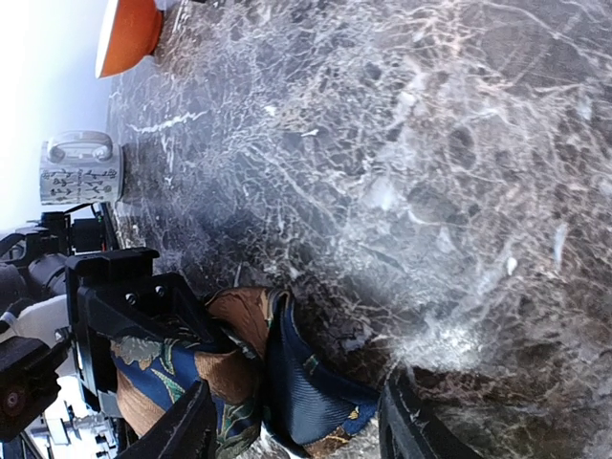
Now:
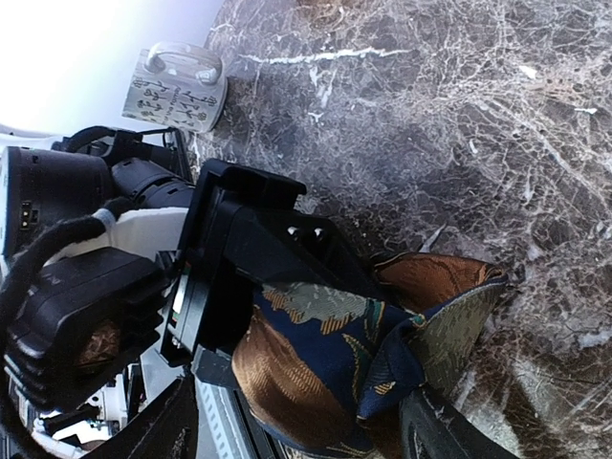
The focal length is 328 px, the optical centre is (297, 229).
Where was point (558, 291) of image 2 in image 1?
[316, 304]
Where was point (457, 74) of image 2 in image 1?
[231, 126]
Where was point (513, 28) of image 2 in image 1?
[260, 70]
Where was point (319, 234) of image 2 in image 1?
[159, 291]
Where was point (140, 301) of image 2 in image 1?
[33, 364]
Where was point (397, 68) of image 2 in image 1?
[201, 129]
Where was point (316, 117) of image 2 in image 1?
[169, 181]
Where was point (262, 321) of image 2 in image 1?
[116, 366]
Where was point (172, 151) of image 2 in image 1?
[100, 220]
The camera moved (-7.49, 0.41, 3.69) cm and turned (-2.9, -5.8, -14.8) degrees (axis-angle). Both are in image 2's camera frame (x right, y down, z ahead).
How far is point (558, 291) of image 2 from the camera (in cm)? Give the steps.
Same point in image 1: (316, 304)
Lens distortion: too large to triangulate
Depth by eye ≈ 8.4 cm
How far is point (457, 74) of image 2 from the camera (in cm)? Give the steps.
Same point in image 1: (231, 126)
Lens distortion: too large to triangulate
Depth by eye ≈ 12.5 cm
